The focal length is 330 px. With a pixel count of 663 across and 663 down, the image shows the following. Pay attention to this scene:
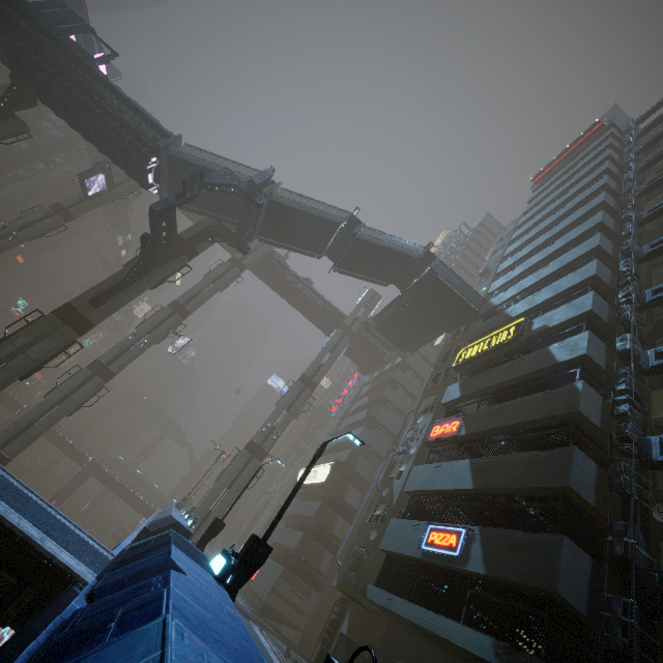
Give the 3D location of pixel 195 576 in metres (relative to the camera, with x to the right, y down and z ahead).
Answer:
(-1.95, 3.50, 4.74)

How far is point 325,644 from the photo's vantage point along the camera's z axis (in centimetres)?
1889

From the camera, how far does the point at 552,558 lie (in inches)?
360

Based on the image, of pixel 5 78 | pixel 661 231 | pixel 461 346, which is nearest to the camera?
pixel 661 231

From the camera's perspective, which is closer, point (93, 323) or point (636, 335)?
point (636, 335)

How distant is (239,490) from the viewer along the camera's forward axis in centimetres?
3003

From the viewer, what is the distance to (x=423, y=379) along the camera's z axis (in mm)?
43031

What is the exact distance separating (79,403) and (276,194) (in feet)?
78.8

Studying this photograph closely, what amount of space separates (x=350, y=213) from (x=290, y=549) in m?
30.5

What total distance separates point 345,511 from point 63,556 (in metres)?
27.6

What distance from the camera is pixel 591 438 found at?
12.3m

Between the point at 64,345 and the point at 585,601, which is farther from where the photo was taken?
the point at 64,345

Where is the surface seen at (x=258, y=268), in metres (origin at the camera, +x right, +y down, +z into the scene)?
(-10.16, -8.71, 46.09)

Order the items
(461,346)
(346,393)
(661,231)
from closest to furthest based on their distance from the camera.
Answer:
(661,231) < (461,346) < (346,393)

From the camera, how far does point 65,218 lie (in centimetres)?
3391

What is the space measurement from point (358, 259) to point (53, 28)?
26.1m

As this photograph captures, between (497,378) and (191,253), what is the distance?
2309cm

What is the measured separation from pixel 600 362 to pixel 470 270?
46.1 metres

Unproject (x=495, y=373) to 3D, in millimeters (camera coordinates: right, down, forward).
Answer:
(8985, 2296, 18141)

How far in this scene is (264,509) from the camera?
6044 centimetres

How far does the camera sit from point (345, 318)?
146 ft

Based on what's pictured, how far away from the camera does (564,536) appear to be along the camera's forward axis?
9.33 metres

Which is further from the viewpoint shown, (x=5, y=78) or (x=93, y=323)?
(x=5, y=78)
